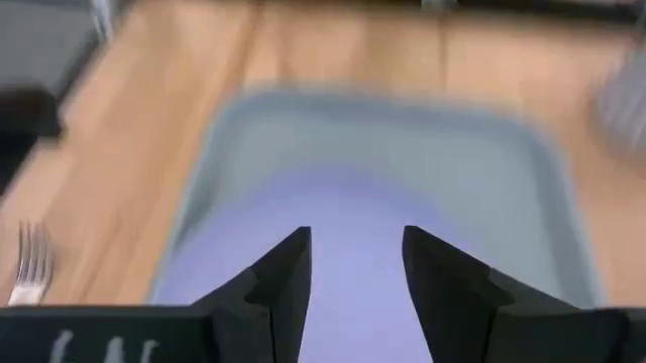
What depth would a depth sensor at the camera report for the point at (158, 73), in centimetres? Approximately 38.6 centimetres.
What's the depth to the point at (315, 279), in centimetres? Depth: 27.0 centimetres.
depth from camera for the point at (128, 261)
Measure in centimetres. The camera is 27.7 centimetres from the point at (128, 261).
From where this photo was taken, how far away is the point at (195, 58), in centimetres? That's 39.9 centimetres.
Depth to the point at (534, 268), please. Measure in centimetres. About 28.1 centimetres.
Depth check: which is nearer the camera, the point at (370, 217) or the point at (108, 106)? That would be the point at (370, 217).
